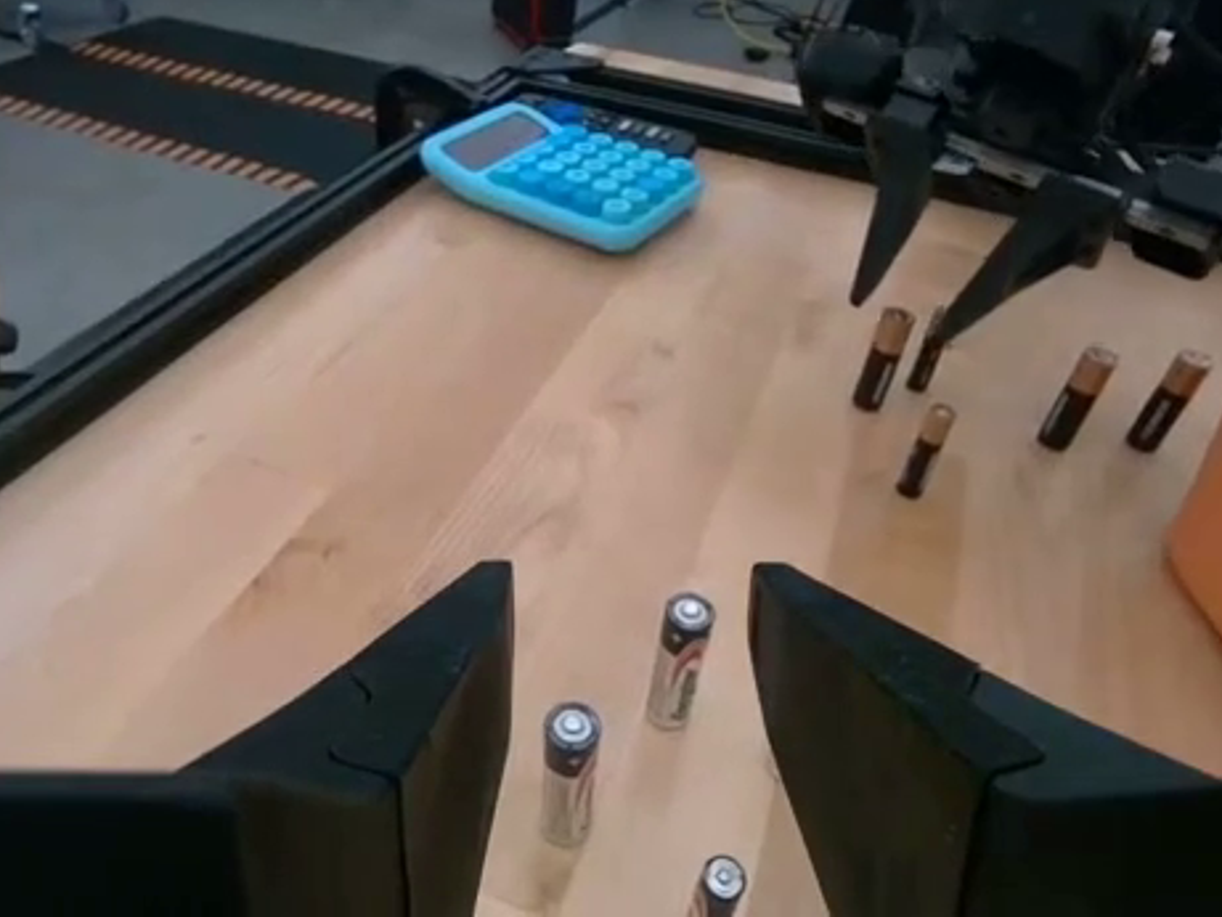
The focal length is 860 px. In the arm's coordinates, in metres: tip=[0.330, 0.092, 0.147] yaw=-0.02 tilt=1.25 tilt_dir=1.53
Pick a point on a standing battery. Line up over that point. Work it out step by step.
Standing battery: pixel (679, 661)
Spot straight below the gripper: below the image
Offset right in the image ≈ 0.028 m
Offset up in the image ≈ 0.082 m
Image right, in the arm's axes = (cos(yaw), sin(yaw)) = (cos(-0.02), sin(-0.02)) = (1.000, -0.020)
Image up, in the arm's axes = (-sin(yaw), cos(yaw)) = (0.020, 1.000)
Move = offset right × image right + offset up × image up = 0.028 × (1.000, -0.020) + 0.082 × (0.020, 1.000) = (0.030, 0.081) m
Target = tip + move = (0.330, 0.092) + (0.030, 0.081) = (0.360, 0.173) m
Length of the move = √(0.030² + 0.081²) = 0.086 m
Lined up already (within 0.02 m)? 0.086 ≥ 0.02, so no
